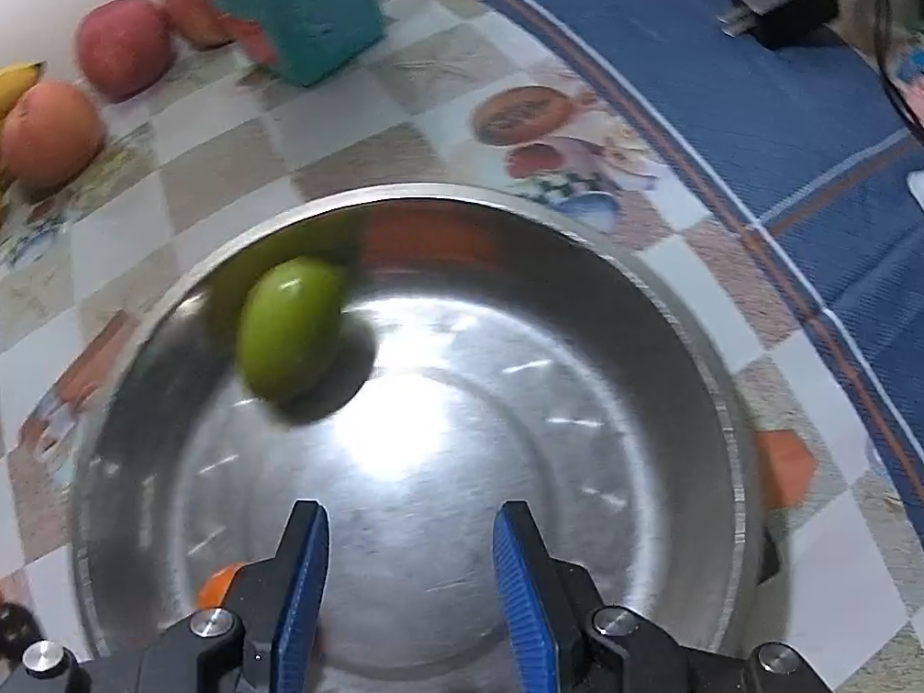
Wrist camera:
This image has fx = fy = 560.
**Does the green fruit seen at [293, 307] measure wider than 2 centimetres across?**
yep

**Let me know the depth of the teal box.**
24.9 centimetres

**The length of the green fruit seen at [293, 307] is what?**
5.4 centimetres

